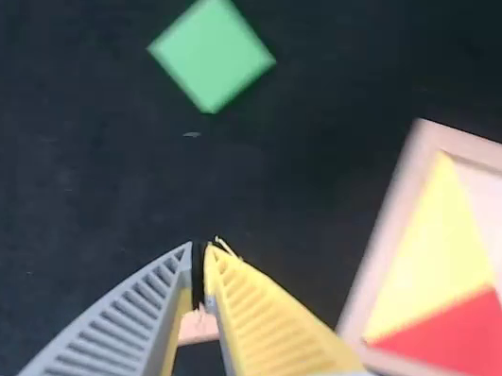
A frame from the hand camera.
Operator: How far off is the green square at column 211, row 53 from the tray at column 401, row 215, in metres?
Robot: approximately 0.111 meters
